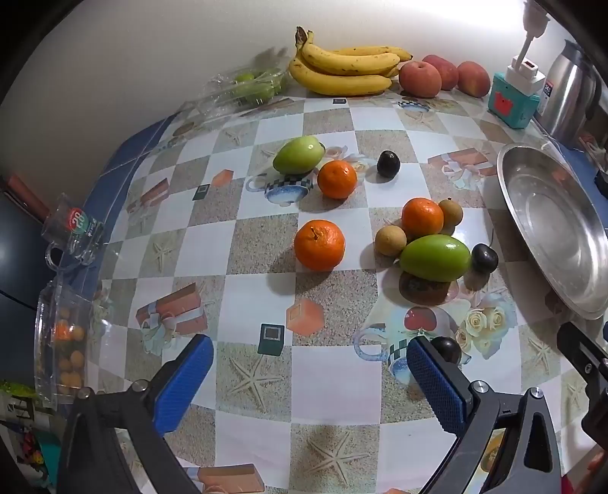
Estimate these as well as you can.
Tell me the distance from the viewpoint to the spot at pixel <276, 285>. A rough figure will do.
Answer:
around 20 cm
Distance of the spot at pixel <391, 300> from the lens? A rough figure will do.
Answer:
around 17 cm
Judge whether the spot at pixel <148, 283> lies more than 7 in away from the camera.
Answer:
yes
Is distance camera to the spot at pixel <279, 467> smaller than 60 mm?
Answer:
no
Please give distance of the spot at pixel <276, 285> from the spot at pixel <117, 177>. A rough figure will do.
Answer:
around 49 cm
